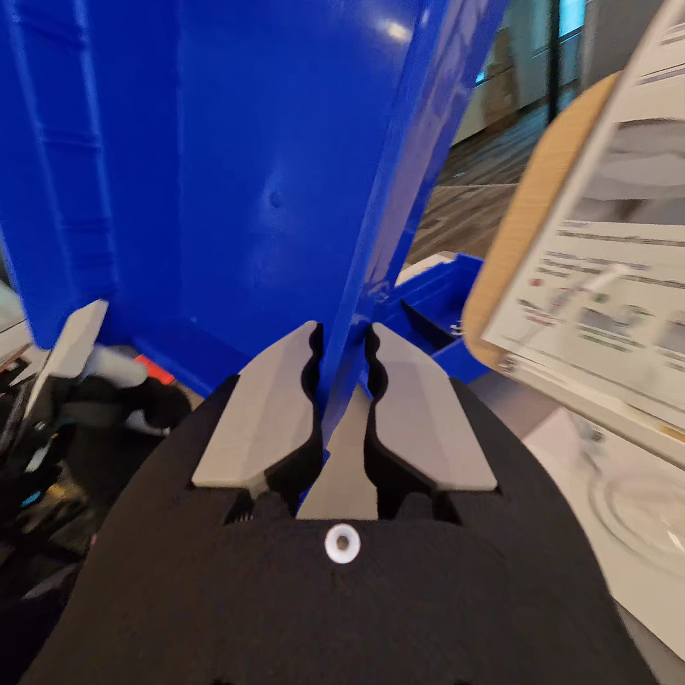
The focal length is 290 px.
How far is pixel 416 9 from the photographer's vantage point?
125mm

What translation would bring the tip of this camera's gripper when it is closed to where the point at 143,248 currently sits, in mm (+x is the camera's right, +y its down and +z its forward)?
(-150, -63, 71)

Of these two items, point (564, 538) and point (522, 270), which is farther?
point (522, 270)

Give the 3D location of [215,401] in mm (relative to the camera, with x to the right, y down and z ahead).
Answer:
(-37, 17, 84)

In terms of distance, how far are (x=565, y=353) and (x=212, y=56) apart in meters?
0.302

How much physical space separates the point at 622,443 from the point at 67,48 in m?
0.535

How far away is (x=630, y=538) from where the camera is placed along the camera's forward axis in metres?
0.249

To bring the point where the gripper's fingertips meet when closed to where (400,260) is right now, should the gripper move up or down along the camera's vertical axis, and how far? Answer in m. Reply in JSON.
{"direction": "up", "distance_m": 0.031}

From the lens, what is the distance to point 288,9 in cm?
14.7

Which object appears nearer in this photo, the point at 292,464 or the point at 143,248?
the point at 292,464

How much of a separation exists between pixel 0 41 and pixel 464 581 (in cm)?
27.2

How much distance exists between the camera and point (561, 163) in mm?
233

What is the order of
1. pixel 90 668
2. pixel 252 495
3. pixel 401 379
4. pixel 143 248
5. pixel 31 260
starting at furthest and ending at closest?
pixel 143 248 > pixel 31 260 > pixel 401 379 > pixel 252 495 > pixel 90 668

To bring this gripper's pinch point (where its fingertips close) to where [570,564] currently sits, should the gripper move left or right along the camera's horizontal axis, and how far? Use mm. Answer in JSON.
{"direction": "right", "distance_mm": 40}

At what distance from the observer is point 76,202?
0.590 feet

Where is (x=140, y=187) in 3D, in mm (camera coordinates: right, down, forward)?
(-139, -107, 198)

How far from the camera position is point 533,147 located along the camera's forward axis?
3.702m

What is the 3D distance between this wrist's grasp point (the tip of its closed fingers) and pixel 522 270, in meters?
0.183

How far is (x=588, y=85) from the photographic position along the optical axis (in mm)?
738

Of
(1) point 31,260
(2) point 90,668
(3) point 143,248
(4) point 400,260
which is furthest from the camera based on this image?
(3) point 143,248

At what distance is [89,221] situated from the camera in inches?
7.42

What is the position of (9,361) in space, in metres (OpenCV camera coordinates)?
(-2.524, 0.147, 2.180)

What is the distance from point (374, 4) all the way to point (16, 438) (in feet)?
1.061

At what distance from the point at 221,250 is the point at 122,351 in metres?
0.127

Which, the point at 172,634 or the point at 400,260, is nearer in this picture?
the point at 172,634

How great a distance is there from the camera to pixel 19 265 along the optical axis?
175mm

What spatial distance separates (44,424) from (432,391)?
0.836ft
